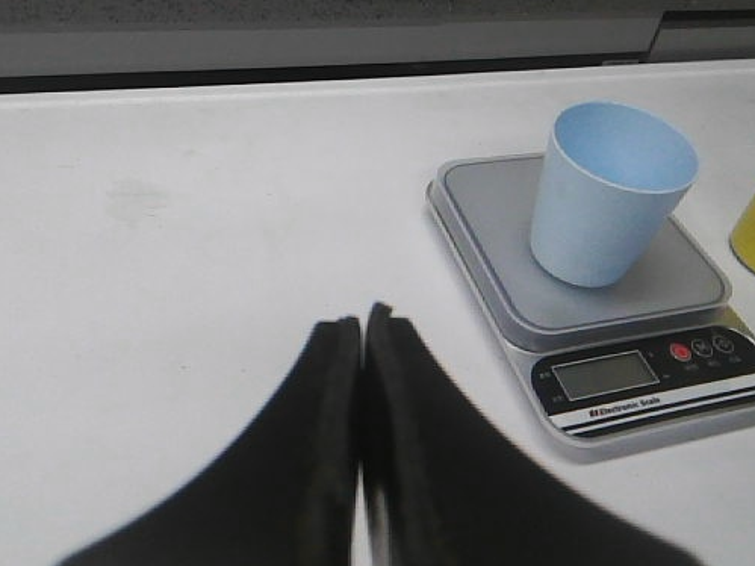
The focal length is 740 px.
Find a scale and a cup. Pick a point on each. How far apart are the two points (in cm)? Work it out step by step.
Scale: at (643, 357), depth ≈ 40.2 cm
Cup: at (618, 170), depth ≈ 42.1 cm
Gap across the image ≈ 10.2 cm
Depth gap = 42.1 − 40.2 = 1.9 cm
Distance = √(gap across the image² + depth gap²) = √(10.2² + 1.9²) = 10.4 cm
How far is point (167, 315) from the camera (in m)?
0.415
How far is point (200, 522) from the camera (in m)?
0.063
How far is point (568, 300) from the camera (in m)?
0.407
